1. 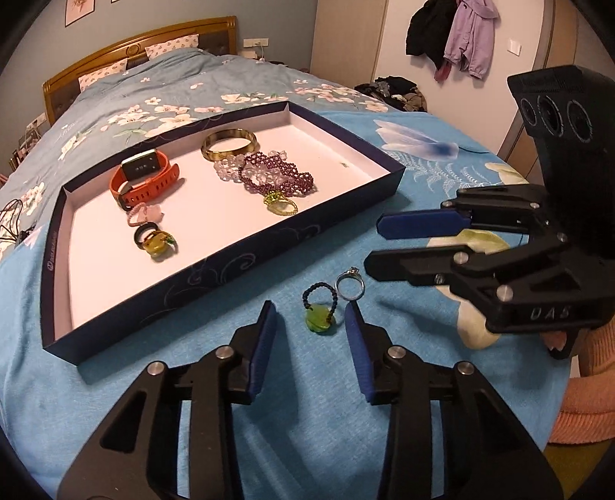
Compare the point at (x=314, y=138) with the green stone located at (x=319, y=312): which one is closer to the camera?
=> green stone located at (x=319, y=312)
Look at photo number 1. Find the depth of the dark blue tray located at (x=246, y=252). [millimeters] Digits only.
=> 126
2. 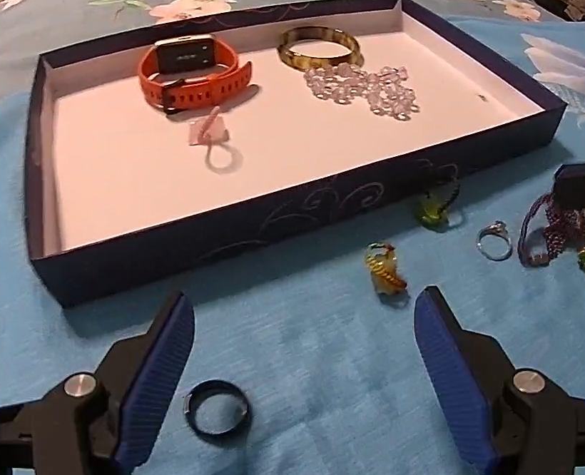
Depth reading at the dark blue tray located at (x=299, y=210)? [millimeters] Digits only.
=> 180
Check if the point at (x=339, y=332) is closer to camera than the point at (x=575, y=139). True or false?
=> true
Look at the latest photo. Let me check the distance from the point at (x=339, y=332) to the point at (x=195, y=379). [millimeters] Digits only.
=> 56
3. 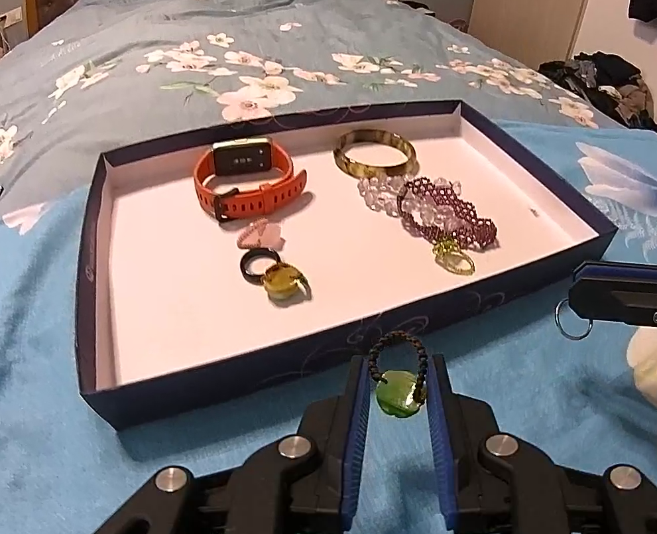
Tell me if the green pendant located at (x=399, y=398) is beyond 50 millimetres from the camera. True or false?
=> true
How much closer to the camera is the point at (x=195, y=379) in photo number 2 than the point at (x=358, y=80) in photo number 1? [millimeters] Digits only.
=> 1547
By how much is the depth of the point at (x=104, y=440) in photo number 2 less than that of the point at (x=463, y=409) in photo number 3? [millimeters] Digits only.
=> 23
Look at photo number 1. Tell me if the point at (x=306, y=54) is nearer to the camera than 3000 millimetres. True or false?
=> true
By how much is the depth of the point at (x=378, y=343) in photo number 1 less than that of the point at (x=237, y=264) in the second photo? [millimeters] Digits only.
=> 99
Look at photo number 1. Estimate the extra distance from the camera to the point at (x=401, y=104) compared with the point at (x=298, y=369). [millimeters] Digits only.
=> 1153
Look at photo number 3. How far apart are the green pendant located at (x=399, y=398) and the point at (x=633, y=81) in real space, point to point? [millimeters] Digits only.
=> 1808
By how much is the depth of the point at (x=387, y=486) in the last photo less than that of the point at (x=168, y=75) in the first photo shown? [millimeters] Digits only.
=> 821
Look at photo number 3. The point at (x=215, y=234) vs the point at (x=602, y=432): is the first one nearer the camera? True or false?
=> false
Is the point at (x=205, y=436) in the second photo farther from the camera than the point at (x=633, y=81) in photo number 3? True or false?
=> false
